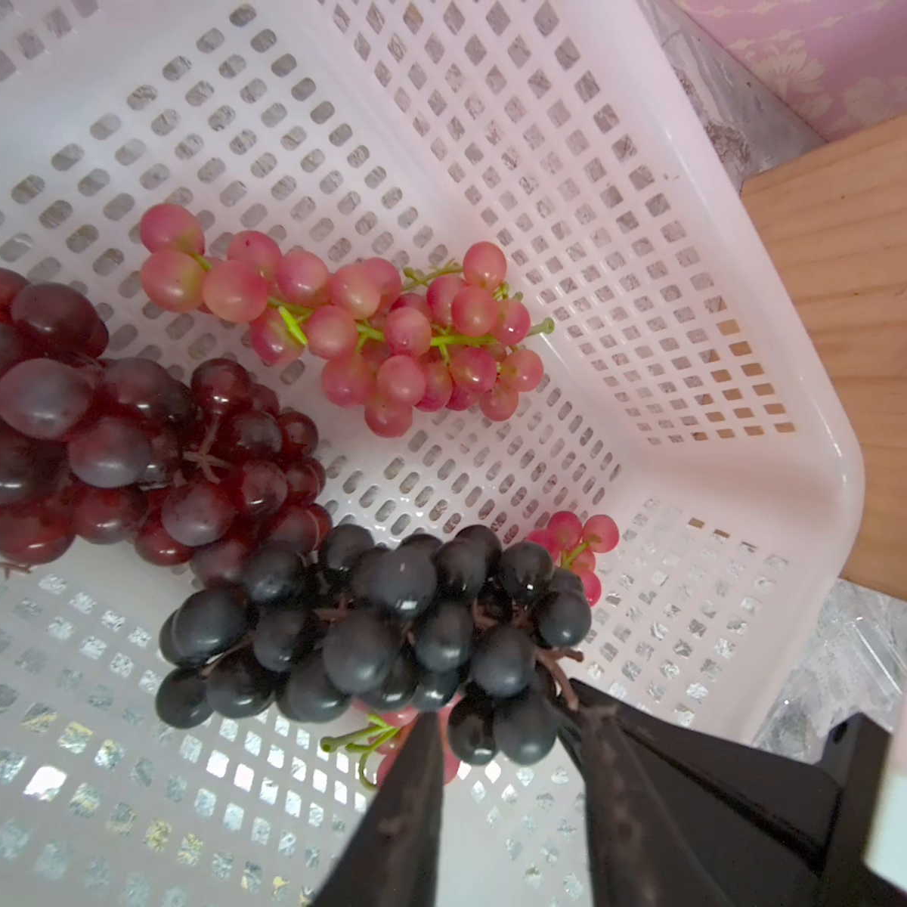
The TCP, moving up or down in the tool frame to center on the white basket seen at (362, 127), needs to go 4.1 inches up.
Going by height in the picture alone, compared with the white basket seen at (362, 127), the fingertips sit lower.
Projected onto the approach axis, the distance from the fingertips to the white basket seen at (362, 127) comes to 7.2 inches.
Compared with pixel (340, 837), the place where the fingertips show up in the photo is higher.
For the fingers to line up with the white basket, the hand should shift 2.5 inches left.
